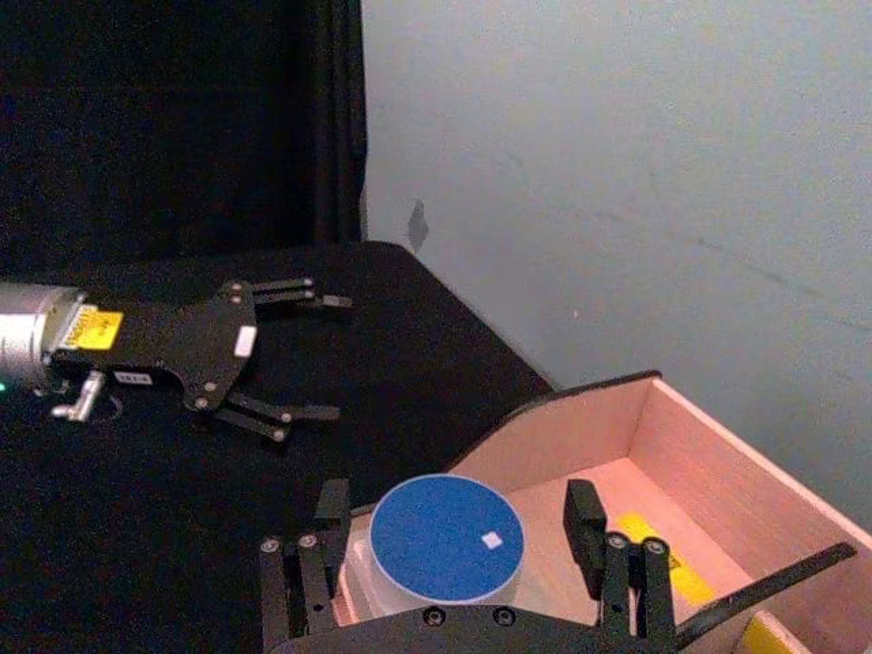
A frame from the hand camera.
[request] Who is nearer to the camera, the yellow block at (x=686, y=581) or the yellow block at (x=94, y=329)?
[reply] yellow block at (x=686, y=581)
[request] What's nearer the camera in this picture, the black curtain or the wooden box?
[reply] wooden box
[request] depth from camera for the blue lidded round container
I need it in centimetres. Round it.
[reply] 18
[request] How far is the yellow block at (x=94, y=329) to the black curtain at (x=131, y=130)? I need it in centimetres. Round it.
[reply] 57
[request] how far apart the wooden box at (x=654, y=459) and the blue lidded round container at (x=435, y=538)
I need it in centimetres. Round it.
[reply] 16
